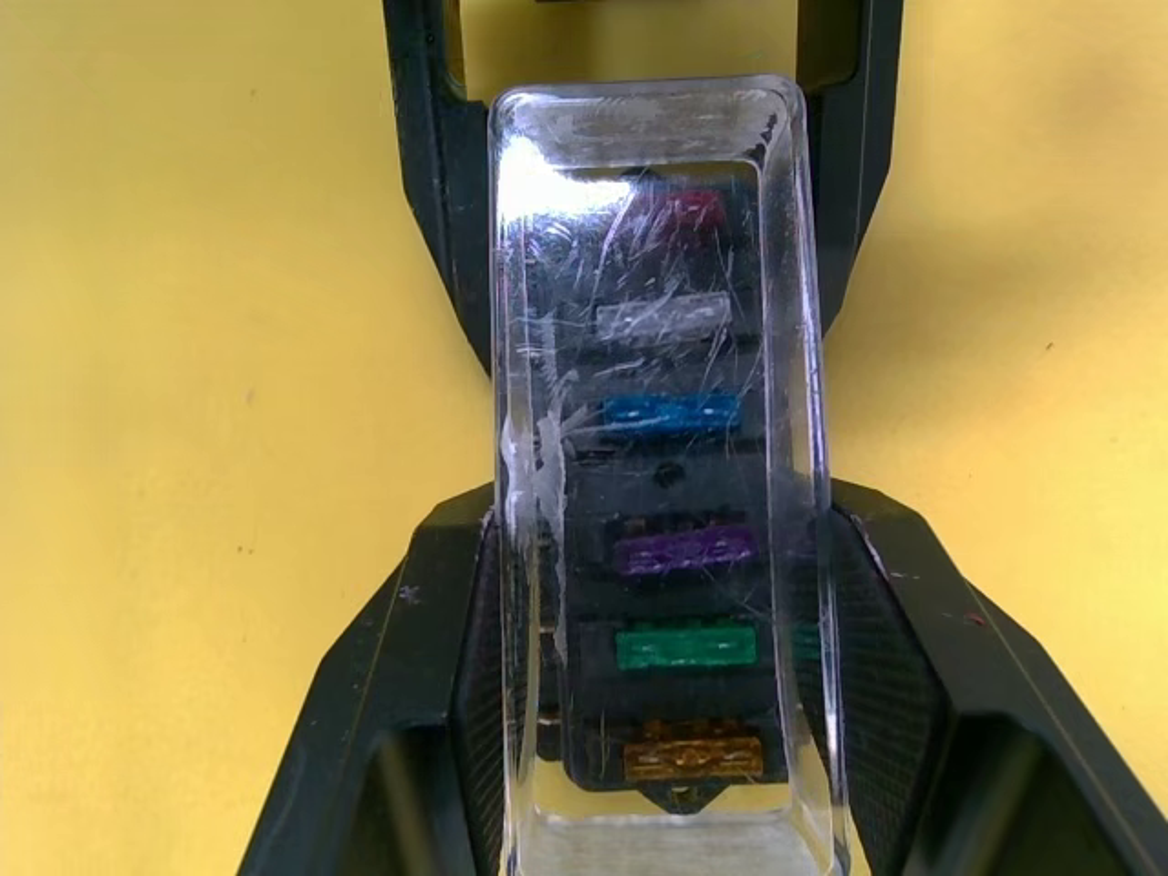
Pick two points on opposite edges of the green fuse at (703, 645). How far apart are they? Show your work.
Real size ≈ 1.7 cm
Opposite edges: (618, 649), (754, 643)
Size in the image = √((754 − 618)² + (649 − 643)²) = 136 px
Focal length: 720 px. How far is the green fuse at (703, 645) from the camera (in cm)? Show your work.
Distance from the camera = focal length × real size / size in the image = 720 × 1.7 / 136 = 9.0 cm
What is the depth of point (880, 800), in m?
0.07
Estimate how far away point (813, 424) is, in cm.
8.9
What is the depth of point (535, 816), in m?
0.09
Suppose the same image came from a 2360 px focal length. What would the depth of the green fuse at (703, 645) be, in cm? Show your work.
Distance from the camera = focal length × real size / size in the image = 2360 × 1.7 / 136 = 29.5 cm
